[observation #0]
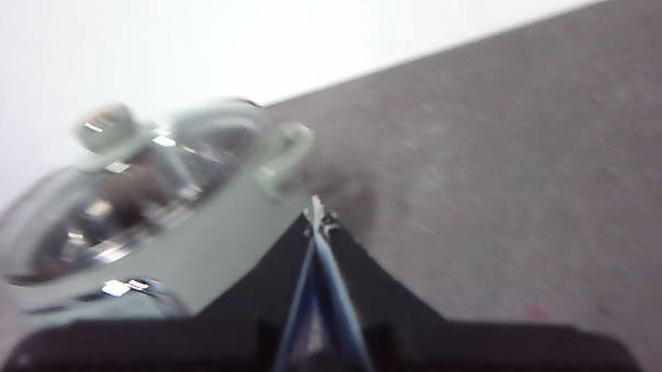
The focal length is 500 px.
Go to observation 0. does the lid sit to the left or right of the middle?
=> left
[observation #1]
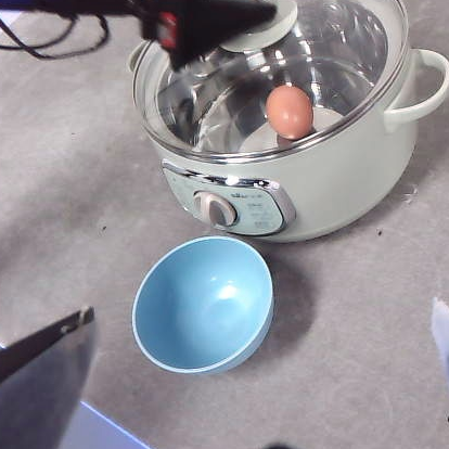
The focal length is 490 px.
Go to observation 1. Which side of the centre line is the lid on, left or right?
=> right
